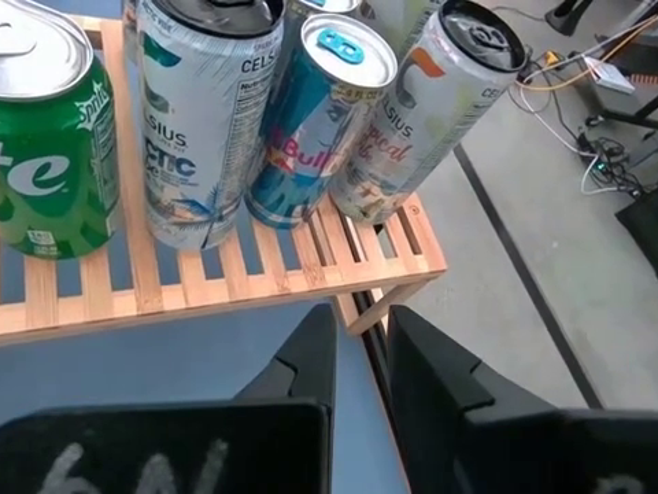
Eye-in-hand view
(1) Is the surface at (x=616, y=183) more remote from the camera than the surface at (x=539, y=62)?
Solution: no
